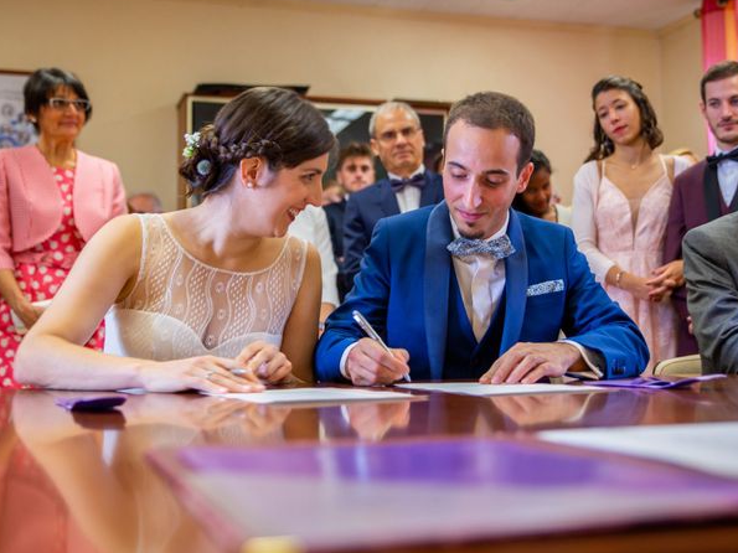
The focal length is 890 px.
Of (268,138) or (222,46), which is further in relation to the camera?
(222,46)

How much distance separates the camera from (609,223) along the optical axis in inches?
134

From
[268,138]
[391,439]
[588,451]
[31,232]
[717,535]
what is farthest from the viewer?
[31,232]

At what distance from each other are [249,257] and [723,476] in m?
1.60

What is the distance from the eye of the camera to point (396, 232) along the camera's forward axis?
6.59 ft

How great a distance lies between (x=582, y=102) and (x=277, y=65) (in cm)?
252

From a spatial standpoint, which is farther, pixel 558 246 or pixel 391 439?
pixel 558 246

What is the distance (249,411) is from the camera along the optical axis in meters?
1.02

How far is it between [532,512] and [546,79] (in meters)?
7.13

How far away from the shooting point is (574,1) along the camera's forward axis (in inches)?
262

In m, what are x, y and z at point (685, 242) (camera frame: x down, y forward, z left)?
(-0.08, 2.20, -0.78)

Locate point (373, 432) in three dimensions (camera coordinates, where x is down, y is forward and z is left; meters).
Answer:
(0.14, 0.81, 0.00)

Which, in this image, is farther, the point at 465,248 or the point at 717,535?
the point at 465,248

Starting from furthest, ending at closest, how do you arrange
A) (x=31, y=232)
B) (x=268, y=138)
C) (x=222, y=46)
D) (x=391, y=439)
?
(x=222, y=46), (x=31, y=232), (x=268, y=138), (x=391, y=439)

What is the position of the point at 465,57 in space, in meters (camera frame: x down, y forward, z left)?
(-1.72, 6.99, -0.76)

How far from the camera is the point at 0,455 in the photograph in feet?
2.36

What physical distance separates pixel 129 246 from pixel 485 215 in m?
0.74

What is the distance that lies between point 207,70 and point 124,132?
0.74 metres

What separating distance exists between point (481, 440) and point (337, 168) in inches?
192

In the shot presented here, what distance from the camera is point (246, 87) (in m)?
6.19

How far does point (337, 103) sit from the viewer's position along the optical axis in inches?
256

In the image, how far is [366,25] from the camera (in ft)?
22.1

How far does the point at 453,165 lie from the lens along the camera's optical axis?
6.28 feet
